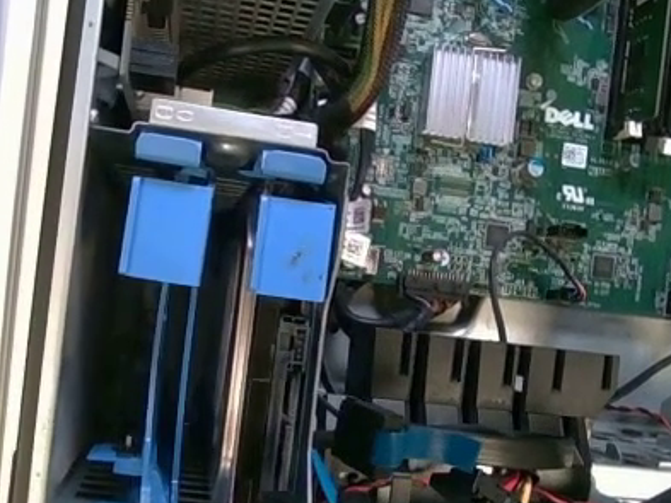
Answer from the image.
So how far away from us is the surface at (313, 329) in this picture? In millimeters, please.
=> Its depth is about 187 millimetres.
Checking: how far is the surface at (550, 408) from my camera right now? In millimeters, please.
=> It's about 261 millimetres away.
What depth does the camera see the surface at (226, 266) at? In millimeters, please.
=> I'd estimate 199 millimetres.
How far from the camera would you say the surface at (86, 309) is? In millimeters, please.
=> 185 millimetres from the camera.
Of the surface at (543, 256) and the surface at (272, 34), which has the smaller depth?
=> The surface at (272, 34) is nearer.
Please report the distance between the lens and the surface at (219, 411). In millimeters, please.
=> Maybe 192 millimetres.
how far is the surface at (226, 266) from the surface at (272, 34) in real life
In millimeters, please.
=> The distance is about 103 millimetres.
